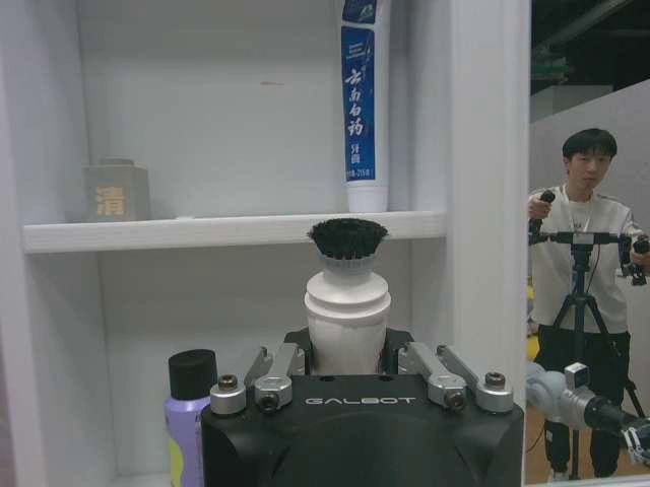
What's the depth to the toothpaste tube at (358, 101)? 0.291 metres
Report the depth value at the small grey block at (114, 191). 0.265 metres
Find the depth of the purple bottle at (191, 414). 0.262 metres
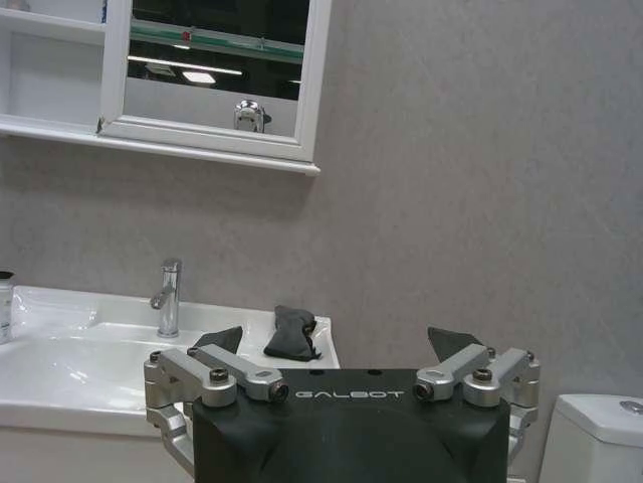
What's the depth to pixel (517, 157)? 0.992 metres
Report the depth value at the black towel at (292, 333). 0.910 metres
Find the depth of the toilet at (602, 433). 0.892 metres
